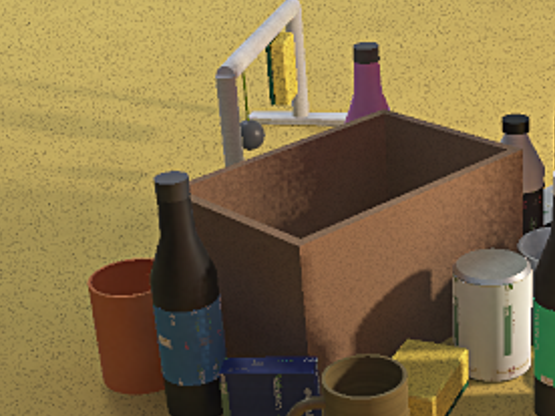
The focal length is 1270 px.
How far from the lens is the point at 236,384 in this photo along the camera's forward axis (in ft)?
3.68

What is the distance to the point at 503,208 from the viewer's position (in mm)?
1280

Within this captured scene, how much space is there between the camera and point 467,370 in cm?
118.1

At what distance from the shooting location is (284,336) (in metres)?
1.17

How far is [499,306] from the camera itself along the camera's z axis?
115.3 cm

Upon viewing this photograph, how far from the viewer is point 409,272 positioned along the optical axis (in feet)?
3.97
